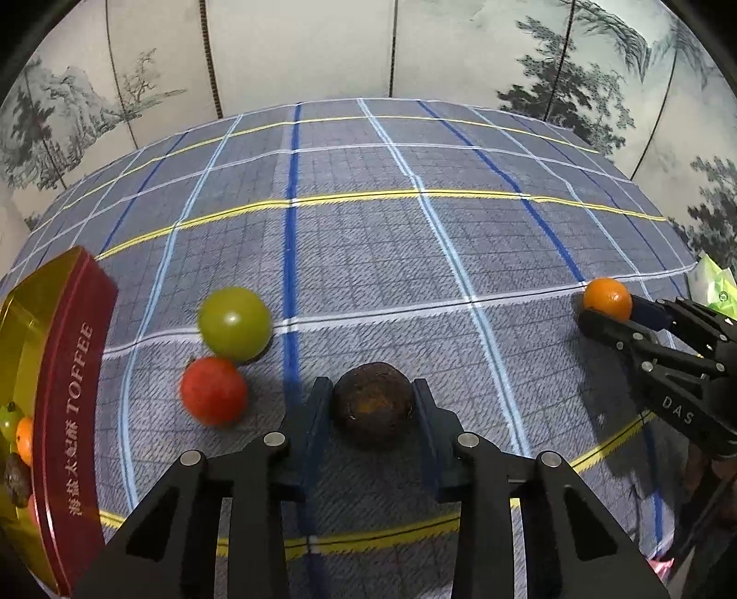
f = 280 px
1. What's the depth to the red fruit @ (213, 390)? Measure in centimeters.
About 9.9 cm.
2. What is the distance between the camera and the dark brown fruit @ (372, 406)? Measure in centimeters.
About 10.1 cm.
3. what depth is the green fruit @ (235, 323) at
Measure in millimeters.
About 112 mm.
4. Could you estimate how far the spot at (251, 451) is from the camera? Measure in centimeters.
About 6.8 cm.
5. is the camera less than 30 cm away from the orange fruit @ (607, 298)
Yep.
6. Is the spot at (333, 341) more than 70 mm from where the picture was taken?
Yep.
